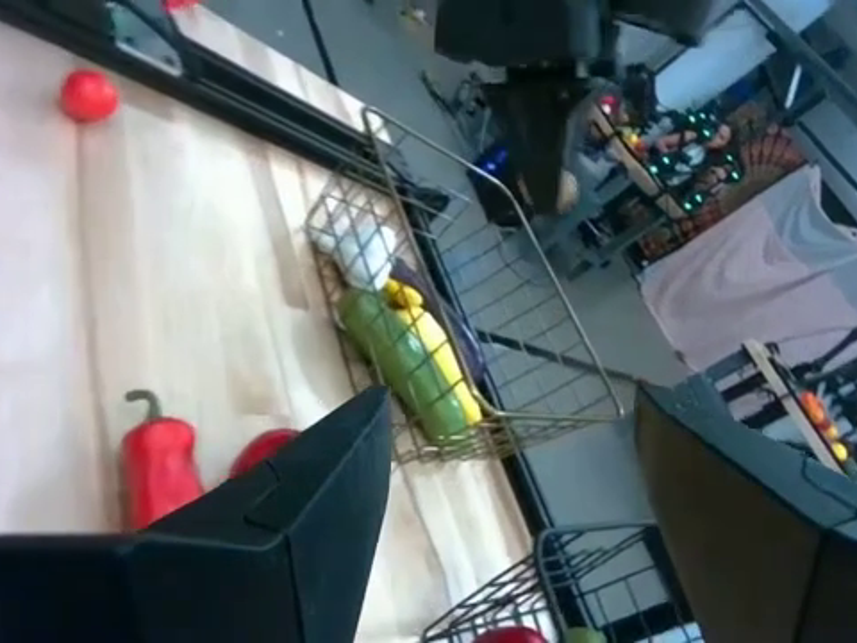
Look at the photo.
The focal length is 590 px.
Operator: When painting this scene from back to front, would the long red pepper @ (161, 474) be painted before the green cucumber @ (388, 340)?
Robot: No
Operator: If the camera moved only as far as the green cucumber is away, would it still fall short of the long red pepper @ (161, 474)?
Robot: No
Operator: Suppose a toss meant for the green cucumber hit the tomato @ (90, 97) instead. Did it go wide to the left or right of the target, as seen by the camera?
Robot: Left
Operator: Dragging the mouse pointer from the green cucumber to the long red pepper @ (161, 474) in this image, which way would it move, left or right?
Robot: Left
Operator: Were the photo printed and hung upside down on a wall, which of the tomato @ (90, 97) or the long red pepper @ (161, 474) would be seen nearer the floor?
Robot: The tomato
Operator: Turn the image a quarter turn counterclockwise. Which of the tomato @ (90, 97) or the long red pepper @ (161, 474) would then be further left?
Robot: The tomato
